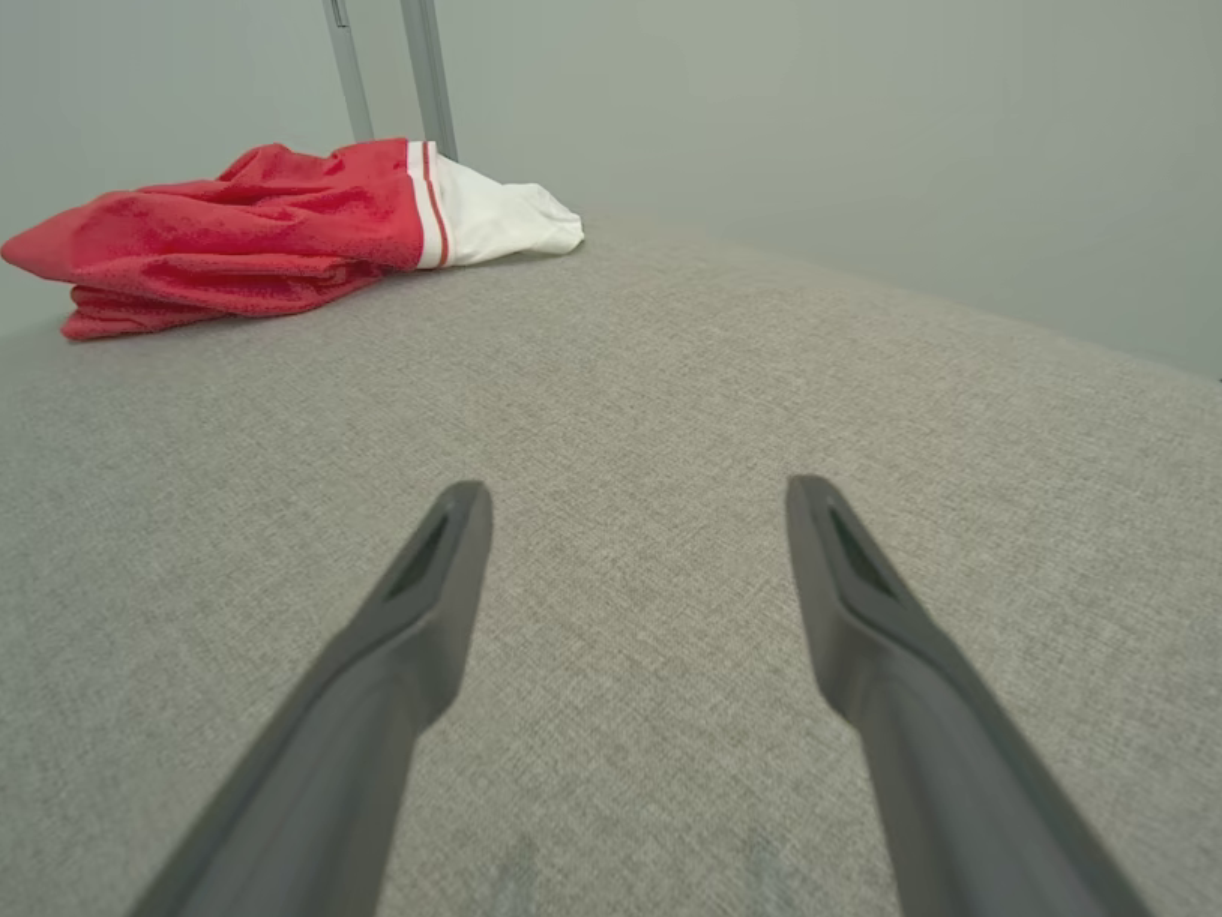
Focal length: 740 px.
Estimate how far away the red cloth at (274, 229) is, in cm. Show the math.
Physical size: about 20.8 cm
Endpoints: (11, 263), (417, 211)
Size in the image = sqrt((417 - 11)^2 + (263 - 211)^2) = 409 px
Depth = focal length * physical size / size in the image = 740 * 20.8 / 409 = 37.6 cm
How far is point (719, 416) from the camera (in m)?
0.27
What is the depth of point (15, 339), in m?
0.40
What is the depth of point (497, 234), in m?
0.41
